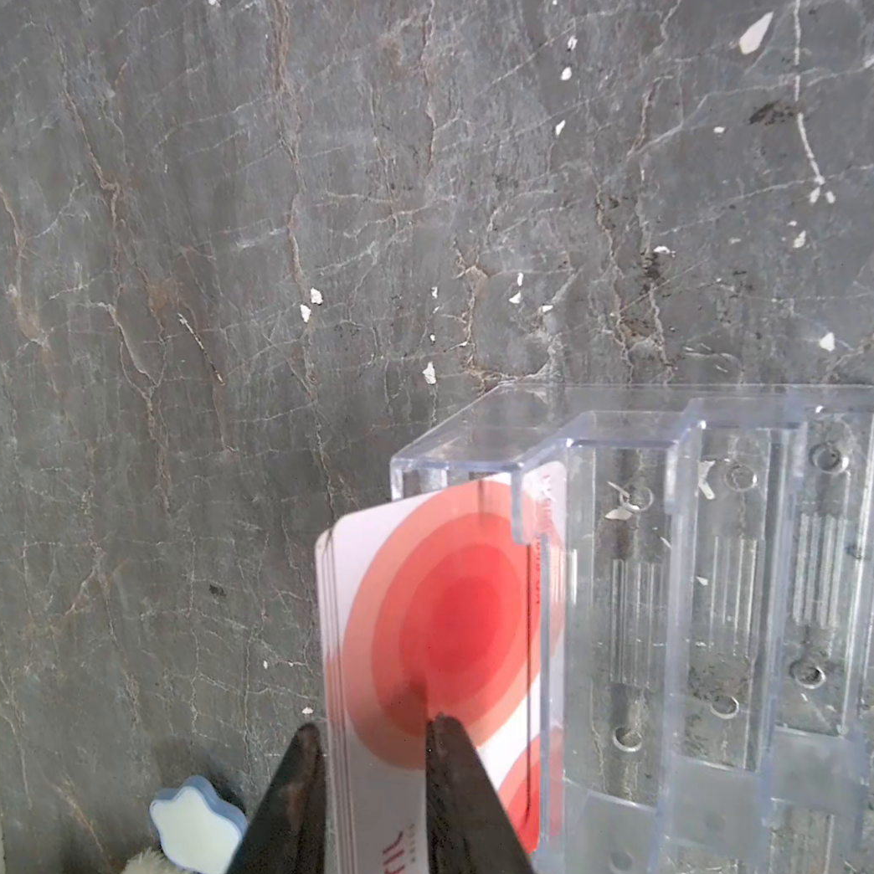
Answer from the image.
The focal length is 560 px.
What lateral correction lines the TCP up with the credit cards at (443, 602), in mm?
13 millimeters to the right or so.
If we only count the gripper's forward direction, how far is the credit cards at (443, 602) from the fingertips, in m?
Around 0.019 meters to go.
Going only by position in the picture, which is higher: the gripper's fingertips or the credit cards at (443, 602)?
The credit cards at (443, 602) is higher in the picture.
